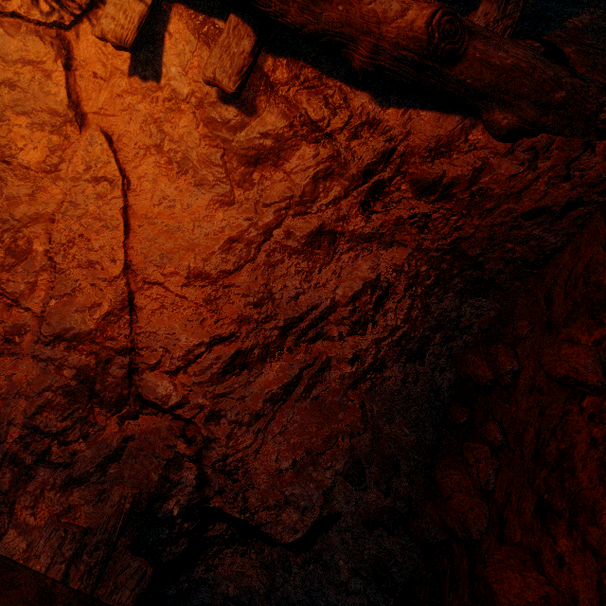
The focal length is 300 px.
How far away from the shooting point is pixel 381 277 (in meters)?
2.21

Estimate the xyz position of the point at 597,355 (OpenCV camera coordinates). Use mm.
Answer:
(1174, 210, 1210)

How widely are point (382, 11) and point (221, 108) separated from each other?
1.07 meters

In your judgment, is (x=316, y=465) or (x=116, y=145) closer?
(x=316, y=465)

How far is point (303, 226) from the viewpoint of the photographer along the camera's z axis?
2180 millimetres

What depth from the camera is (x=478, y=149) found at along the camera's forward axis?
1727 millimetres

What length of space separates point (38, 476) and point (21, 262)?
1473 mm

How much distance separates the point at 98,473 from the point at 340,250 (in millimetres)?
2291

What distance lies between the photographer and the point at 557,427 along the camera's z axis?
4.14 ft

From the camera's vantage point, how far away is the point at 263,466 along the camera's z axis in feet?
6.86

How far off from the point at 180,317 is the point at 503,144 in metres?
2.17

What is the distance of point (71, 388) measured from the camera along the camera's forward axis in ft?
6.98

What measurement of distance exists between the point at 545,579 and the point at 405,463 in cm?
100

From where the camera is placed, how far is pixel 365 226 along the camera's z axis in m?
2.17

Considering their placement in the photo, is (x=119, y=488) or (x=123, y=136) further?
(x=123, y=136)

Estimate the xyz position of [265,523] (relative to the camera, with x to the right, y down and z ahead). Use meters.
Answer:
(-0.25, 1.49, 2.05)

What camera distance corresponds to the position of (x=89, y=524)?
2.03 metres

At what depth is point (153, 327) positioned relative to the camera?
203 centimetres

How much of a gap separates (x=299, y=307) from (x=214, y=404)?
901 millimetres

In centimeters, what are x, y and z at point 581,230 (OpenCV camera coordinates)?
(152, -39, 165)
